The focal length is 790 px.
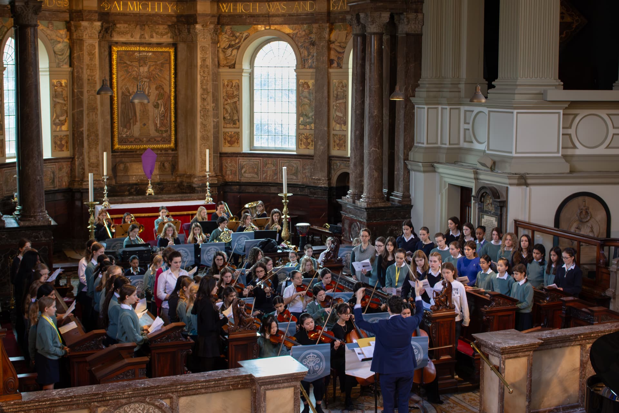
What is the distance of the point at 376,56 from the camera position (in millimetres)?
16703

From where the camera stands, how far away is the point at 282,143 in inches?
868

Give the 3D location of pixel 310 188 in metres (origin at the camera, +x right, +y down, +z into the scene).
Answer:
(0.04, -0.46, 20.80)

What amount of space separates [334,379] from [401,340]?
1.82 m

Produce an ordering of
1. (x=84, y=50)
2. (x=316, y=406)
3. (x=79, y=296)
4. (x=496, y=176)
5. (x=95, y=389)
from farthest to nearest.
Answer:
(x=84, y=50) → (x=496, y=176) → (x=79, y=296) → (x=316, y=406) → (x=95, y=389)

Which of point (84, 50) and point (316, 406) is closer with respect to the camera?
point (316, 406)

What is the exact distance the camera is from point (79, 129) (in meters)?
19.8

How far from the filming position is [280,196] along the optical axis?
2120 cm

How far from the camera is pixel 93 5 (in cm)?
1936

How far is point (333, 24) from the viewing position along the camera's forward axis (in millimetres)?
20172

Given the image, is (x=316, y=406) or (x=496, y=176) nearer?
(x=316, y=406)

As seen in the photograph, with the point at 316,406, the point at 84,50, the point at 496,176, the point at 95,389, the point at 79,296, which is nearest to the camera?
the point at 95,389

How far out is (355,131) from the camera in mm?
17562

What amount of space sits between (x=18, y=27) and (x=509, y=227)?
373 inches

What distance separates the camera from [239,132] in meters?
21.7

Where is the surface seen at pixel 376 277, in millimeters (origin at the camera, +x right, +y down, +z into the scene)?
(1080, 1158, 12852)

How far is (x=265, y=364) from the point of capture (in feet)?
24.5

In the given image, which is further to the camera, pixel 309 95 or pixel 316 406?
pixel 309 95

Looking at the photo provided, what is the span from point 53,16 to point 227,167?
587 cm

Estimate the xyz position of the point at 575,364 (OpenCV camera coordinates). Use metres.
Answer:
(2.74, 1.63, 8.18)

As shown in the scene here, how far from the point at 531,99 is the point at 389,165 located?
4.44 m

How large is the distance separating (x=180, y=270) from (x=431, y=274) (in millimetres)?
3595

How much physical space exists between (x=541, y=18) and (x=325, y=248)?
6251mm
